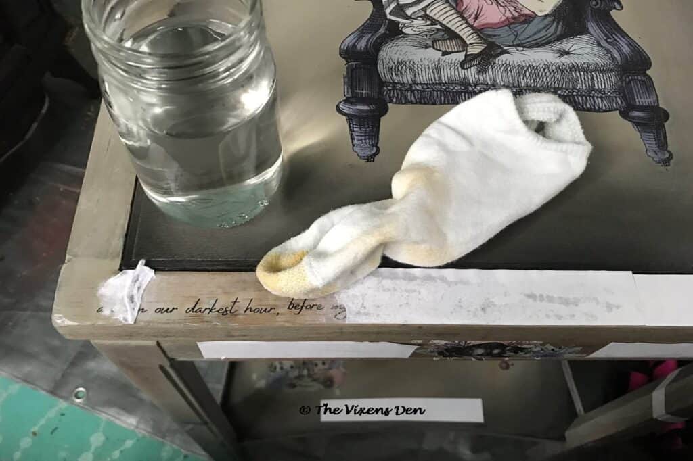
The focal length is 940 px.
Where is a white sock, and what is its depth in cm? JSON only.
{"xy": [442, 195], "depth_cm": 45.7}
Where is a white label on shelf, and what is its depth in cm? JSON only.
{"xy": [304, 349], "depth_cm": 47.8}
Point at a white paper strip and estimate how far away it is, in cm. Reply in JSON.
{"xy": [493, 297], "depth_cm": 44.9}
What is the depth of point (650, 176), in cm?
48.8
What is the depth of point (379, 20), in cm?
54.1
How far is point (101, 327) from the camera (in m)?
0.44
